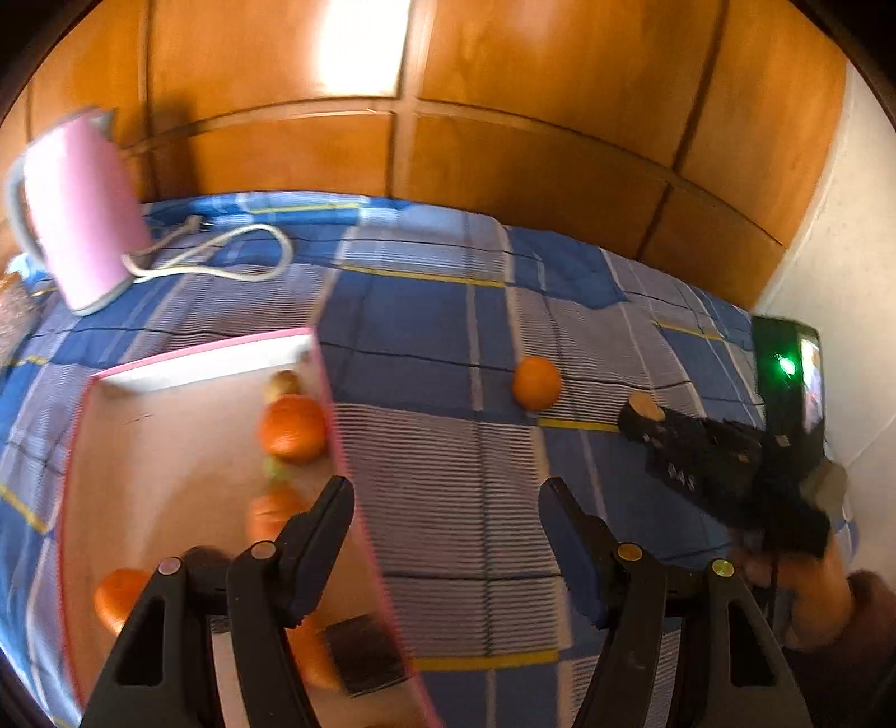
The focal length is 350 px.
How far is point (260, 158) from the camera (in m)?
0.325
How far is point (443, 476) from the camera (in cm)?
19.7
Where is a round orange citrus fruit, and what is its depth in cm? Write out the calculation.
Position in the image: (536, 377)
Endpoints: (531, 410), (542, 358)
Span in the image = sqrt((542 - 531)^2 + (410 - 358)^2) = 53 px
Actual span ≈ 3.7 cm
Distance = focal length * actual span / span in the image = 350 * 3.7 / 53 = 24.4 cm
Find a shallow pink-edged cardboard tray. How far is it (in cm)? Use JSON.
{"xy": [166, 471], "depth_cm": 15.6}
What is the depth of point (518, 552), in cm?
17.2
